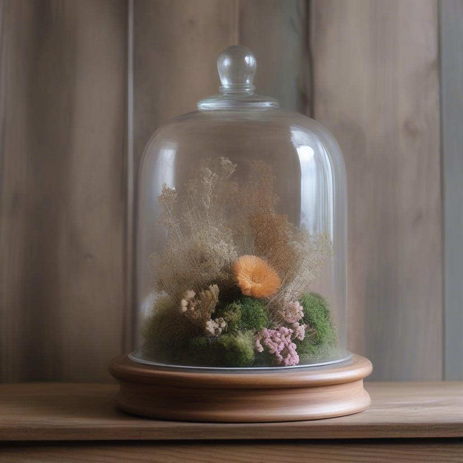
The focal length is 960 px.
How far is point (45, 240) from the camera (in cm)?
108.8
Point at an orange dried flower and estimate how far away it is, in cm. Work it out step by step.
Location: (255, 276)
Endpoints: (234, 262), (276, 291)
Size in the image = √((276 − 234)² + (291 − 262)²) = 51 px
Real size ≈ 4.8 cm
Distance = focal length × real size ÷ size in the image = 960 × 4.8 ÷ 51 = 90.4 cm
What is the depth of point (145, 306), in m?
0.98
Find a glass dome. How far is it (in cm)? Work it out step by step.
Location: (241, 236)
Endpoints: (241, 46), (241, 368)
Size in the image = 368 − 46 = 322 px
Real size ≈ 32.2 cm
Distance = focal length × real size ÷ size in the image = 960 × 32.2 ÷ 322 = 96.0 cm
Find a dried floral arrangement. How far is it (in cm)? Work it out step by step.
Location: (236, 276)
Endpoints: (205, 161), (258, 365)
Size in the image = √((258 − 205)² + (365 − 161)²) = 211 px
Real size ≈ 20.1 cm
Distance = focal length × real size ÷ size in the image = 960 × 20.1 ÷ 211 = 91.5 cm
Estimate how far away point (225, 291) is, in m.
0.90
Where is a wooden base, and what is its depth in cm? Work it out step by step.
Location: (243, 391)
Endpoints: (118, 391), (368, 395)
Size in the image = √((368 − 118)² + (395 − 391)²) = 250 px
Real size ≈ 22.3 cm
Distance = focal length × real size ÷ size in the image = 960 × 22.3 ÷ 250 = 85.6 cm
